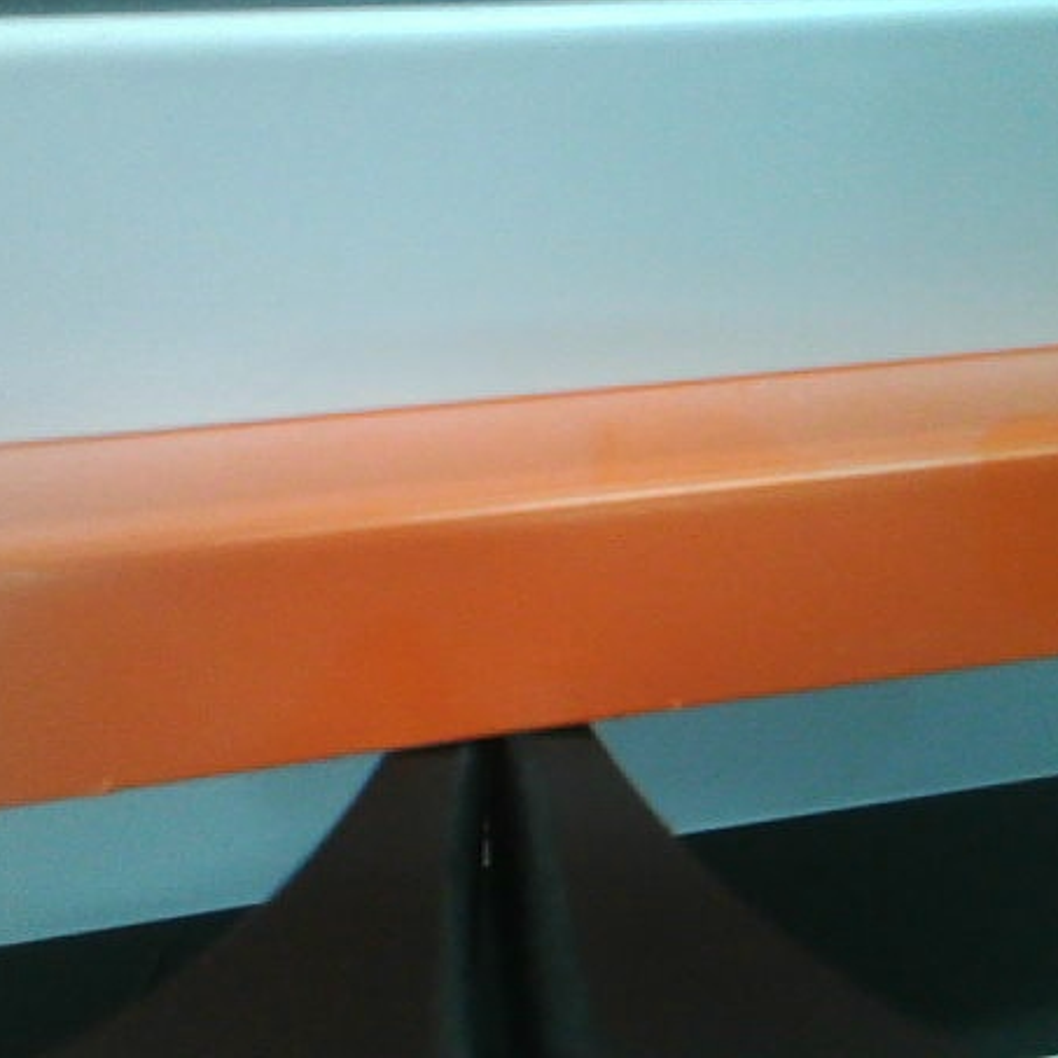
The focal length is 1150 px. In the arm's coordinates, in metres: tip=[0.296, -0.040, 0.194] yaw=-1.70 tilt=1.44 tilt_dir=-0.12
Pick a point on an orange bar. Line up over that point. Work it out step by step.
Orange bar: at (468, 615)
Spot straight below the gripper: (490, 735)
Offset right in the image ≈ -0.002 m
Offset up in the image ≈ -0.014 m (measured parallel to the ground, though from here the point appears above the landing spot)
Image right, in the arm's axes = (cos(yaw), sin(yaw)) = (cos(-1.70), sin(-1.70)) = (-0.129, -0.992)
Image up, in the arm's axes = (-sin(yaw), cos(yaw)) = (0.992, -0.129)
Move = offset right · image right + offset up · image up = -0.002 · (-0.129, -0.992) + (-0.014) · (0.992, -0.129) = (-0.014, 0.004) m
New position = tip + move = (0.296, -0.040) + (-0.014, 0.004) = (0.282, -0.036) m
Distance to move = √((-0.014)² + 0.004²) = 0.015 m
Lined up before moving (within 0.02 m)? 0.015 < 0.02, so yes
